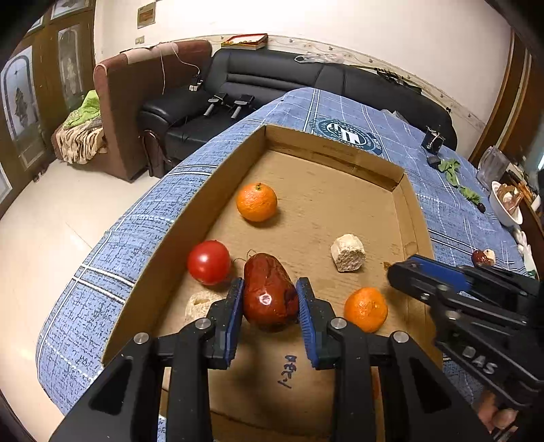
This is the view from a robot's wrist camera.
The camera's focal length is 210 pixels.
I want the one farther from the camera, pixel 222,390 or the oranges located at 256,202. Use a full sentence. Looking at pixel 222,390 and the oranges located at 256,202, the one further back is the oranges located at 256,202.
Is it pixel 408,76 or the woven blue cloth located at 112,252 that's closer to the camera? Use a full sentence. Of the woven blue cloth located at 112,252 and pixel 408,76, the one nearer the lens is the woven blue cloth located at 112,252.
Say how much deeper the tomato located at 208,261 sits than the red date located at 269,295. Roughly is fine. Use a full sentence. From the viewpoint, the tomato located at 208,261 is farther than the red date located at 269,295 by approximately 3cm.
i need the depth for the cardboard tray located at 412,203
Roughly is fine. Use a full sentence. From the viewpoint of this photo, the cardboard tray located at 412,203 is 20cm away.
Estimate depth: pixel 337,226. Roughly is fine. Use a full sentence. Relative to the camera, pixel 337,226 sits at a depth of 20cm.
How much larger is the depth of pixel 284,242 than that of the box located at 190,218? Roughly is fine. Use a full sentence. Pixel 284,242 sits deeper in the scene than the box located at 190,218, by 3cm.
